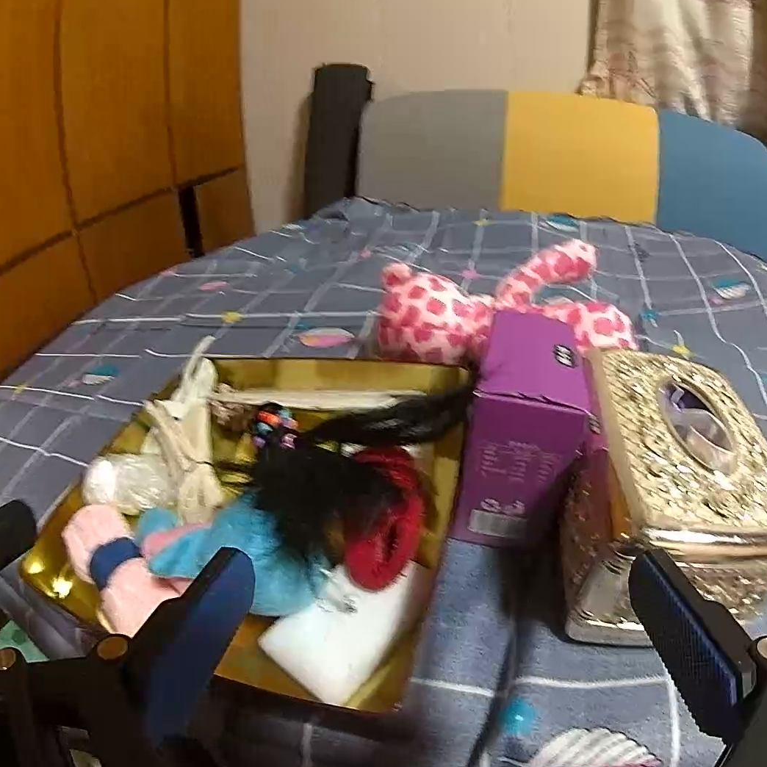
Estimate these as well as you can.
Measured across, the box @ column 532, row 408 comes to 5.9 centimetres.
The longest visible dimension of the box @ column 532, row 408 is 14.9 centimetres.
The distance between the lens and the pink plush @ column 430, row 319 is 37.5 centimetres.
